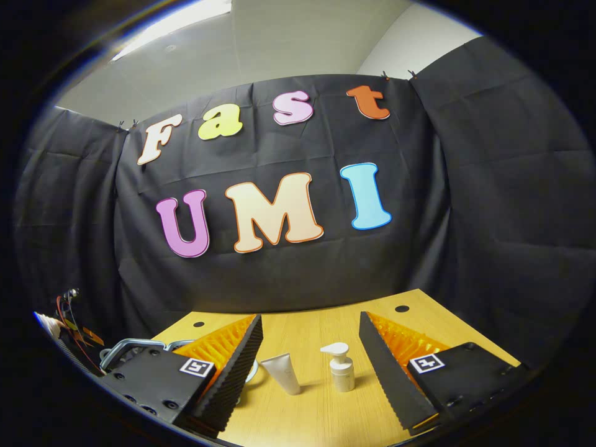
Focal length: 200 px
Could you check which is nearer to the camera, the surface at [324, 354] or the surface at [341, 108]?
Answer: The surface at [324, 354]
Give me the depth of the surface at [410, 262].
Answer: ~0.774 m
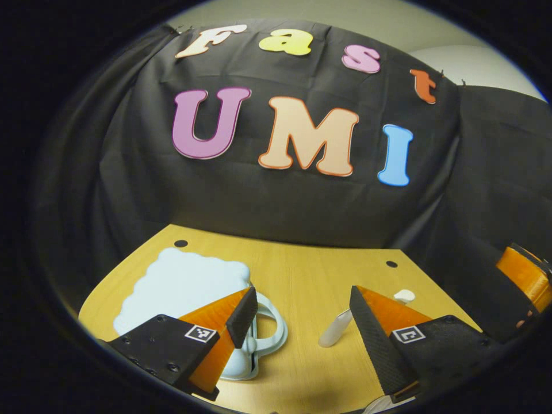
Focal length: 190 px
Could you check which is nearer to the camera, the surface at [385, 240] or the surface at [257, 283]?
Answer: The surface at [257, 283]
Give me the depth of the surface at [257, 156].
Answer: ~0.584 m
